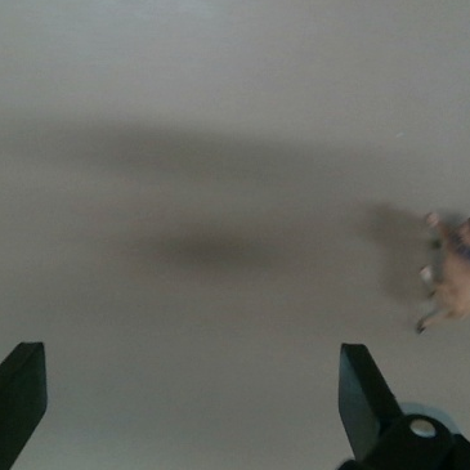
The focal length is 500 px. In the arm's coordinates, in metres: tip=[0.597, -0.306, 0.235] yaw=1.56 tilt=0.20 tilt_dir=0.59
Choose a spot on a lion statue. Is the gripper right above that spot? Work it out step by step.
Lion statue: pixel (461, 271)
Spot straight below the gripper: (177, 167)
Error right in the picture ≈ 0.222 m
Error up in the picture ≈ -0.082 m
Picture right, in the arm's axes = (cos(yaw), sin(yaw)) = (cos(1.56), sin(1.56)) = (0.011, 1.000)
Picture up, in the arm's axes = (-sin(yaw), cos(yaw)) = (-1.000, 0.011)
Move = error right · picture right + error up · picture up = 0.222 · (0.011, 1.000) + (-0.082) · (-1.000, 0.011) = (0.084, 0.221) m
Target = tip + move = (0.597, -0.306) + (0.084, 0.221) = (0.681, -0.085) m
Length of the move = √(0.084² + 0.221²) = 0.236 m
Lined up (within 0.02 m)? 0.236 ≥ 0.02, so no
